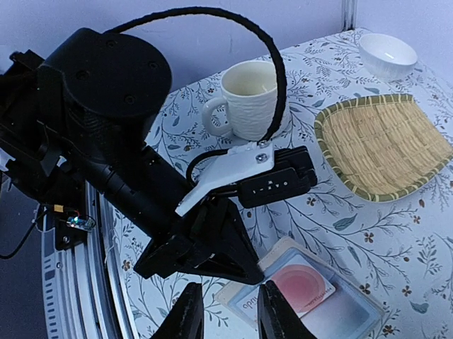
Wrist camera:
A time-of-flight sensor at the camera times light round trips. Which gives the longer round trip: the whitish-pink card at [301, 286] or the mug?
the mug
Sweeping your gaze up the frame from its lower edge, which would you notice first, the mug or the whitish-pink card at [301, 286]?
the whitish-pink card
A robot ignoring depth compares the image sizes of the whitish-pink card at [301, 286] and the mug. Would it overestimate or underestimate the true size of the whitish-pink card at [301, 286] relative to the mug?
overestimate
